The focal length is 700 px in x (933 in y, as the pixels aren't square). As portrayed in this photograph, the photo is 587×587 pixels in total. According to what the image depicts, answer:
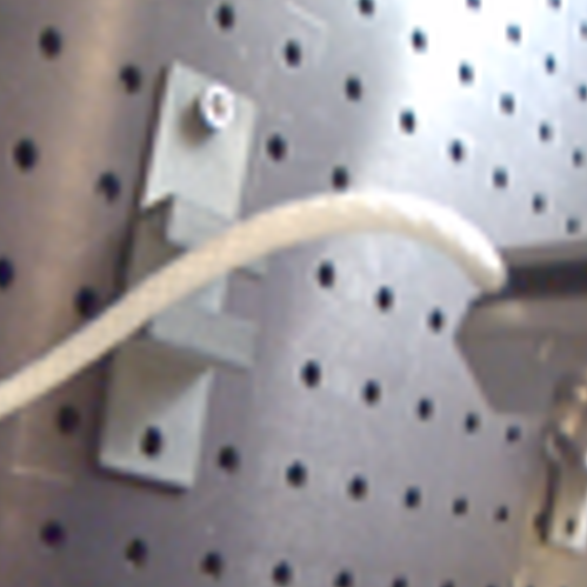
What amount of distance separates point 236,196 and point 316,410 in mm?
57

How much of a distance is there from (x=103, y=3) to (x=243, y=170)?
56 mm

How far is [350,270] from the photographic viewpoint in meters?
0.230

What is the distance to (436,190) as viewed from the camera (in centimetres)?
25.1

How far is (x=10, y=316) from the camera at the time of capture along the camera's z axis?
6.86 inches

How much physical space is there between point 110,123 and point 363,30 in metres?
0.093

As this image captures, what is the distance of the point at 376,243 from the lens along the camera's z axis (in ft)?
0.776

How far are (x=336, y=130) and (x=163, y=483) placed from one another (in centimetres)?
10.1

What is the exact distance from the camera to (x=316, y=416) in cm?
22.2

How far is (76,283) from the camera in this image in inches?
7.25

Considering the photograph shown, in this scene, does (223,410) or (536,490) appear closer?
(223,410)

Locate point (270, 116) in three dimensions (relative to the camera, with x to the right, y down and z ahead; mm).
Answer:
(-7, -41, 216)

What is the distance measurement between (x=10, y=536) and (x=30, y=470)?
0.015 m

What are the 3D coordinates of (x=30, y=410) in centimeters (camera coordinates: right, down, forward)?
(-7.0, 2.3, 17.6)

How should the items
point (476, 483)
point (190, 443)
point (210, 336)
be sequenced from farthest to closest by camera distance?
point (476, 483)
point (190, 443)
point (210, 336)

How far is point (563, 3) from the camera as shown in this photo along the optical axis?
295 mm

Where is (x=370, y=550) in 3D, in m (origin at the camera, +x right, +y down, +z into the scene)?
(0.026, 0.066, 0.233)

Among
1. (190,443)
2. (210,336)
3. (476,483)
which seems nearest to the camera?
(210,336)

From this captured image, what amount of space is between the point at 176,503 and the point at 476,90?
16.2cm

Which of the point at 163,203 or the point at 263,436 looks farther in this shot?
the point at 263,436

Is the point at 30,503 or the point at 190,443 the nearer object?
the point at 30,503

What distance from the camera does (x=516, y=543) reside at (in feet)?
0.891

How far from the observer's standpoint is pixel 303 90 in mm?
222
